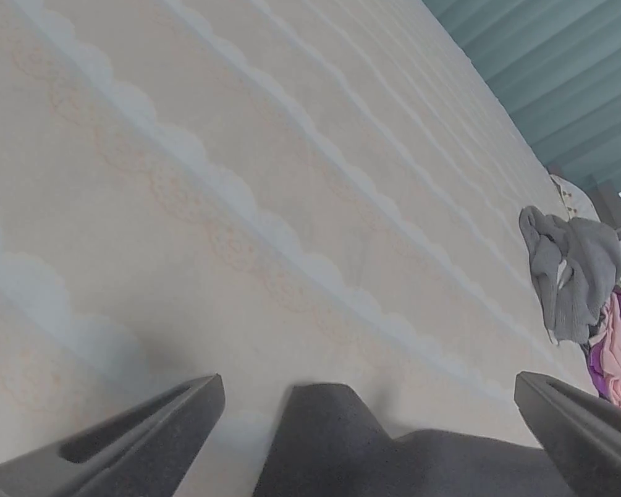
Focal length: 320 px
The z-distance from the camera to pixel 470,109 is 20 inches.
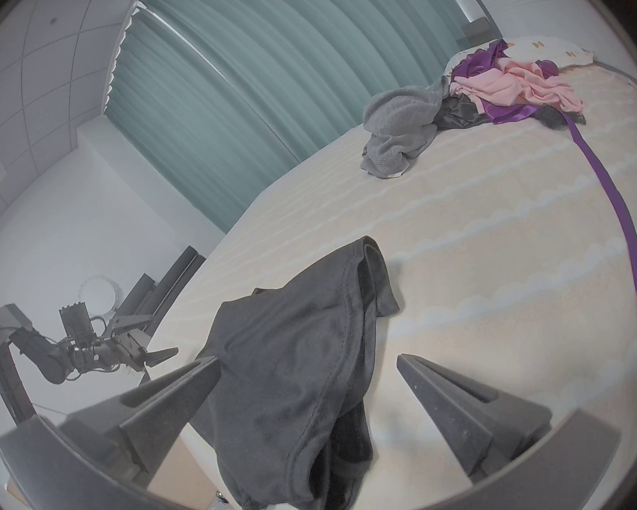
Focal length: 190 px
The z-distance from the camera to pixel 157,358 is 10 inches.
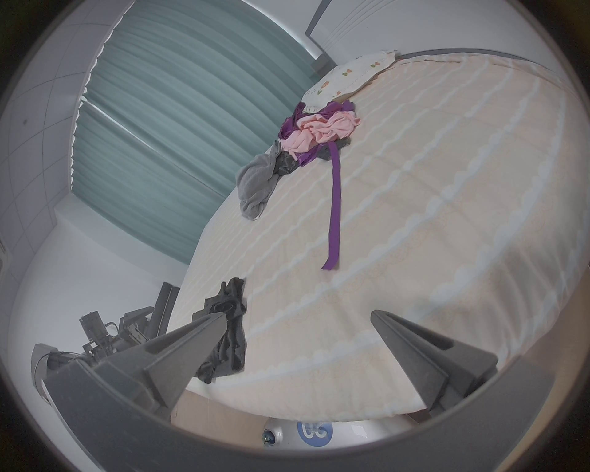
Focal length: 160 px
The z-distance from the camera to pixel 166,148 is 50 inches.
